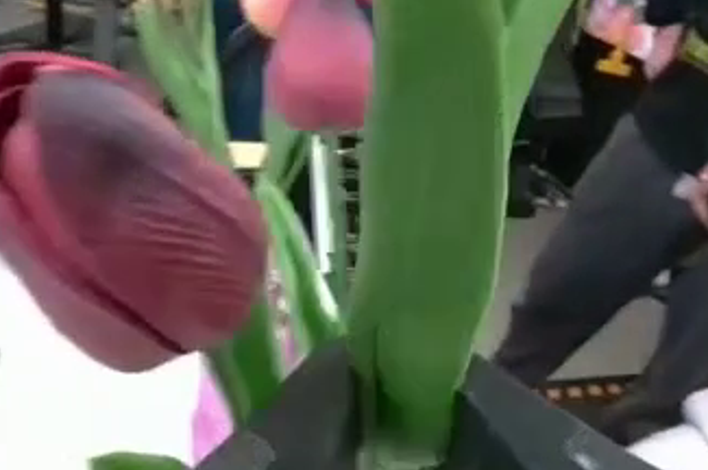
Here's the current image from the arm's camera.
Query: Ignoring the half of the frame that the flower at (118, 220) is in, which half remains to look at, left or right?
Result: right
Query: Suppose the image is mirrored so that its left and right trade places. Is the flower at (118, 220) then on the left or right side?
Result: right
